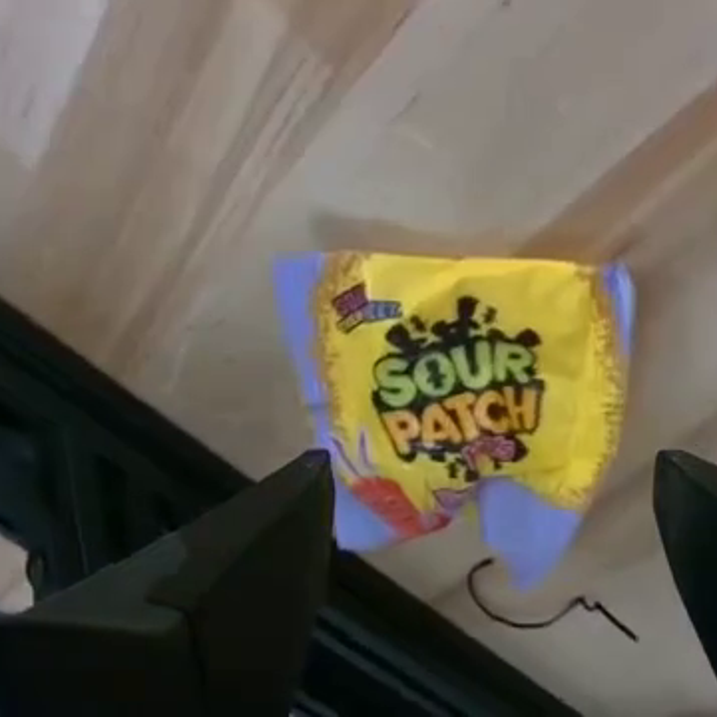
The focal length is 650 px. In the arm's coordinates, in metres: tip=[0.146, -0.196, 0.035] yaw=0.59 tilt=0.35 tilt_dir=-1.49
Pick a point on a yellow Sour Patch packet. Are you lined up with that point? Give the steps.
Yellow Sour Patch packet: at (463, 407)
Spot straight below the gripper: (512, 365)
Gap right in the picture ≈ -0.010 m
Gap up in the picture ≈ -0.011 m
Picture right, in the arm's axes = (cos(yaw), sin(yaw)) = (cos(0.59), sin(0.59)) = (0.831, 0.556)
Picture up, in the arm's axes = (-sin(yaw), cos(yaw)) = (-0.556, 0.831)
Move = gap right × picture right + gap up × picture up = -0.010 × (0.831, 0.556) + (-0.011) × (-0.556, 0.831) = (-0.002, -0.015) m
Target = tip + move = (0.146, -0.196) + (-0.002, -0.015) = (0.144, -0.211) m
Length of the move = √((-0.002)² + (-0.015)²) = 0.015 m
Lined up (within 0.02 m)? 0.015 < 0.02, so yes
